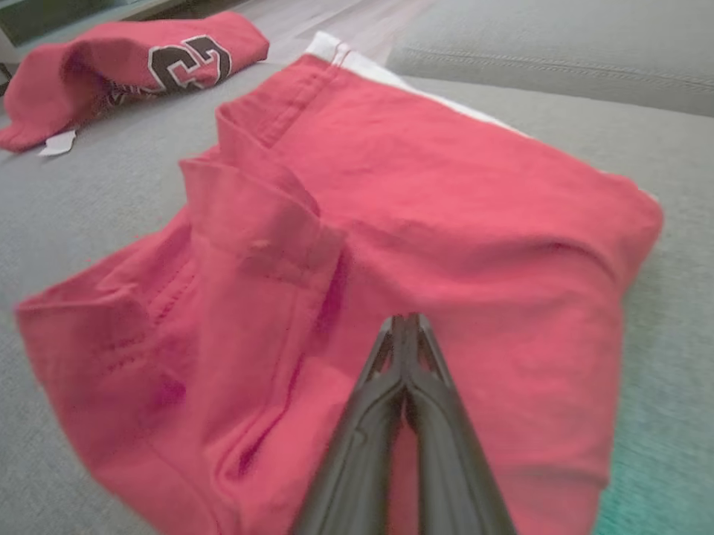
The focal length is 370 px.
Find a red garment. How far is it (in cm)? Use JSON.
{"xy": [150, 58], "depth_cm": 30.2}
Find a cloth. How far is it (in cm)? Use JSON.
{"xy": [378, 206], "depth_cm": 11.1}
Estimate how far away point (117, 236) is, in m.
0.203
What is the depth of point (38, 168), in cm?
27.7
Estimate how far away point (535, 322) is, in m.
0.092
